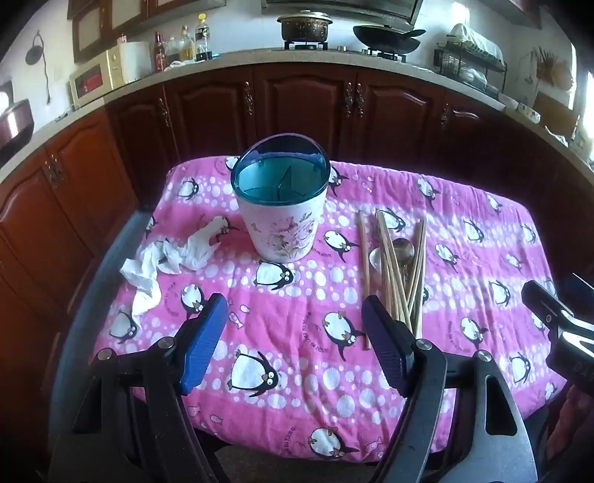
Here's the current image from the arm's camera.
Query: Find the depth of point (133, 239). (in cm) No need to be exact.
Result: 107 centimetres
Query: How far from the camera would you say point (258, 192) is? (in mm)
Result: 276 millimetres
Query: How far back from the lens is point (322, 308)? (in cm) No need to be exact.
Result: 27 centimetres
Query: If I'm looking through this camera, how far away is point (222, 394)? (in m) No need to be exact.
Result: 0.19 metres
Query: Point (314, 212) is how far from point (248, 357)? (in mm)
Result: 181 millimetres
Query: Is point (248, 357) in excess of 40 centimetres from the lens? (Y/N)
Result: N
